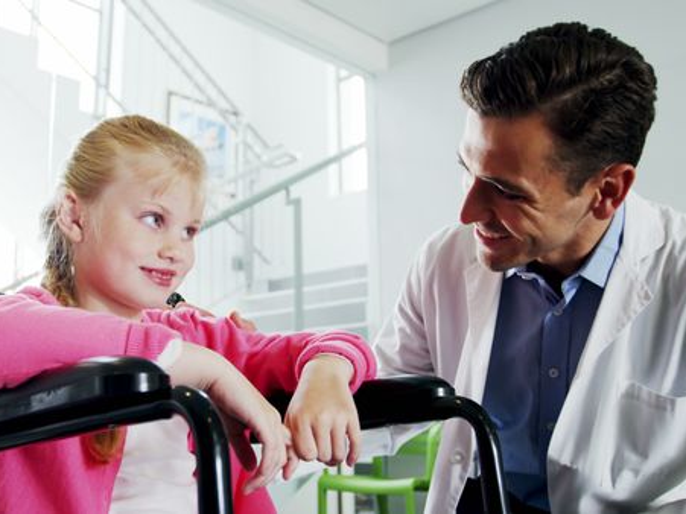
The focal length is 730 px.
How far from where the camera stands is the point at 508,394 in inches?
50.1

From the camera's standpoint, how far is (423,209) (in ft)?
10.2

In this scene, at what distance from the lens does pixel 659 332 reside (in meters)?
1.21

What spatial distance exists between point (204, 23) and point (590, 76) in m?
6.40

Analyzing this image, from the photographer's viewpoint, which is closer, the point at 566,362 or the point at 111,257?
the point at 111,257

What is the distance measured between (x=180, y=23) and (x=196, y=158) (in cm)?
622

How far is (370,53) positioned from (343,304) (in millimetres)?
1806

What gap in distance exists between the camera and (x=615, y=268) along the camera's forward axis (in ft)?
4.03

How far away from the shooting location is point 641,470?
45.4 inches

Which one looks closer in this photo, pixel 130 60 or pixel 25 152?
pixel 25 152

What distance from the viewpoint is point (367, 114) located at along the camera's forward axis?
3368mm

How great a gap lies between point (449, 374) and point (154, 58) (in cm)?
566

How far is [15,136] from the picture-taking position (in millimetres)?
3701

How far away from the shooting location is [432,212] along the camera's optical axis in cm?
308

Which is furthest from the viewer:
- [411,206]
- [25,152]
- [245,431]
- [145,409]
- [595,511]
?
[25,152]

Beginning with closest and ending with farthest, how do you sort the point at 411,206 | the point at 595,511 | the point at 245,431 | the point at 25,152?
the point at 245,431 < the point at 595,511 < the point at 411,206 < the point at 25,152

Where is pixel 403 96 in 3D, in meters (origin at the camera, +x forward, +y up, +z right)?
(3.23, 0.71, 0.27)

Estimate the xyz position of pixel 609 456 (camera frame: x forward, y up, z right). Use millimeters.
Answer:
(1156, -312, 414)

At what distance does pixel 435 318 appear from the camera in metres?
1.39

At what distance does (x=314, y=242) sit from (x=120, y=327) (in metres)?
6.01

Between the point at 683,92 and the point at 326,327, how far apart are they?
100 inches

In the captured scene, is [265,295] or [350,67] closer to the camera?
[350,67]

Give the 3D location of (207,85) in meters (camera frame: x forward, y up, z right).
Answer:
(6.76, 1.60, -1.27)
